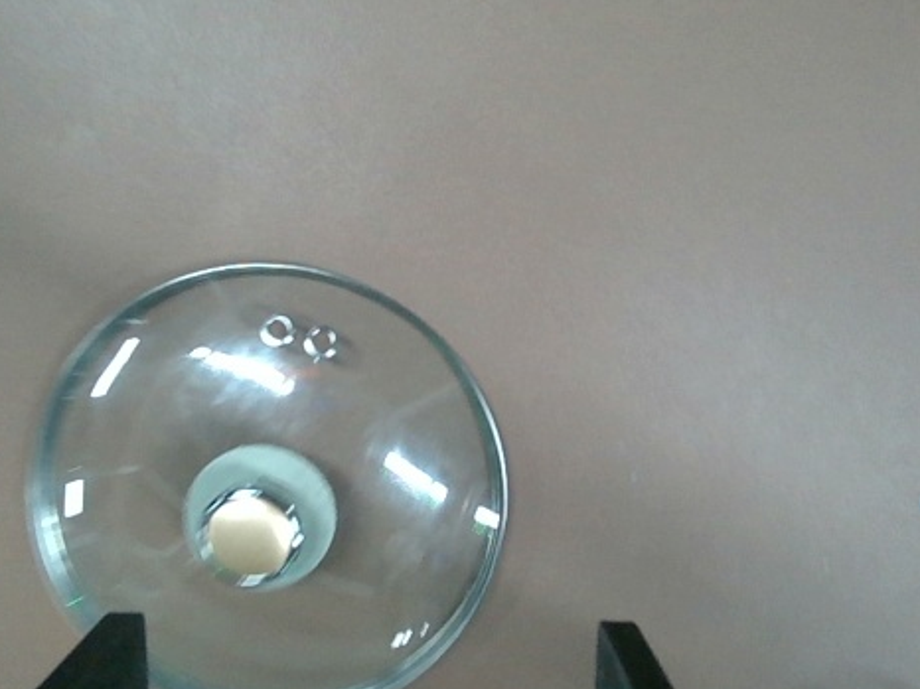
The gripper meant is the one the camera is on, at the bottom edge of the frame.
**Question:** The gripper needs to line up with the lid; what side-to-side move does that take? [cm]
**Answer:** left 6.0 centimetres

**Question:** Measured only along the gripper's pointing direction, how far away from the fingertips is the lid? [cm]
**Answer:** 19.4 centimetres

